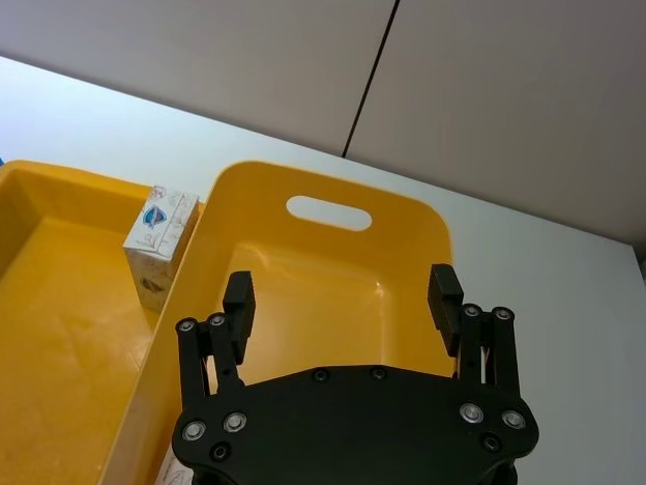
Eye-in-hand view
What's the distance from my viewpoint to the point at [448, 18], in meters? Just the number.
0.355
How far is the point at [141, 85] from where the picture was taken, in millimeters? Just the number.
484
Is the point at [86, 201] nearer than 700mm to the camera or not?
Yes.
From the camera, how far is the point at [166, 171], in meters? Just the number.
0.447
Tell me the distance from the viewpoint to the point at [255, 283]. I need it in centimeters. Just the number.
39.7
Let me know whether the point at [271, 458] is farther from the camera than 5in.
No.
